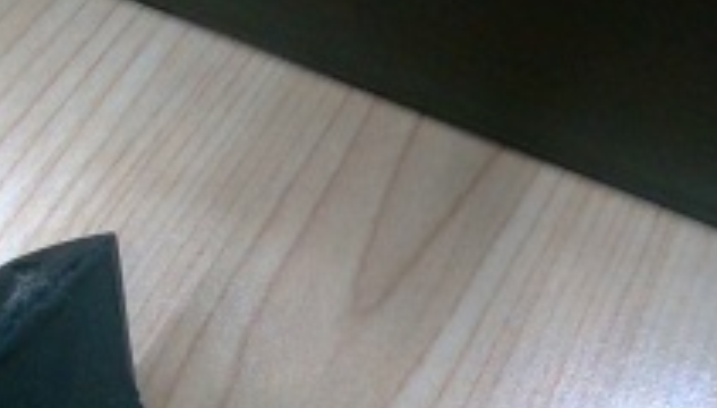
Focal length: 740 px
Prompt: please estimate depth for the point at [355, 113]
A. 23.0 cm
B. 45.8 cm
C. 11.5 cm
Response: C

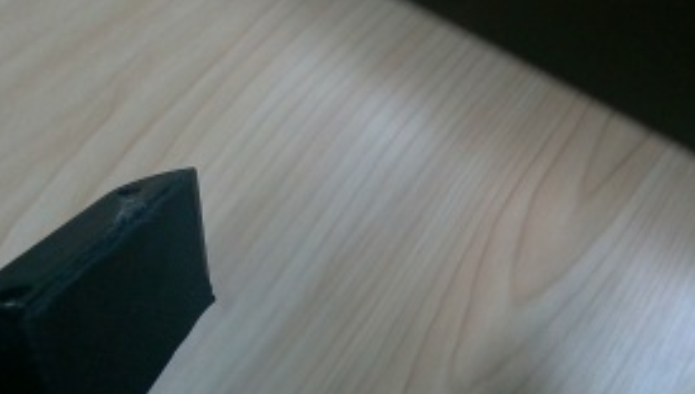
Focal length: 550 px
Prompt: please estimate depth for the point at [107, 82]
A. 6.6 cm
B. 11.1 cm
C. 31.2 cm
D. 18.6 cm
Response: D

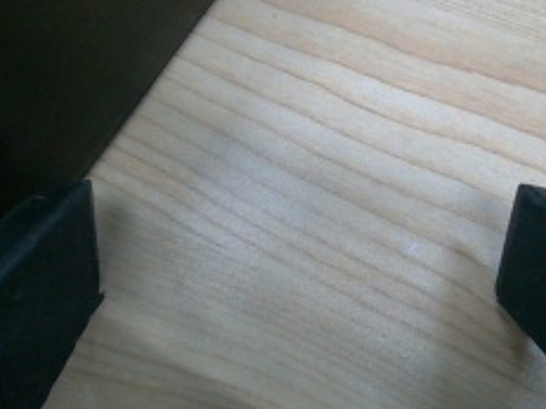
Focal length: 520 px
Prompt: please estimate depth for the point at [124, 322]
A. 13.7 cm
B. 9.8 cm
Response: B

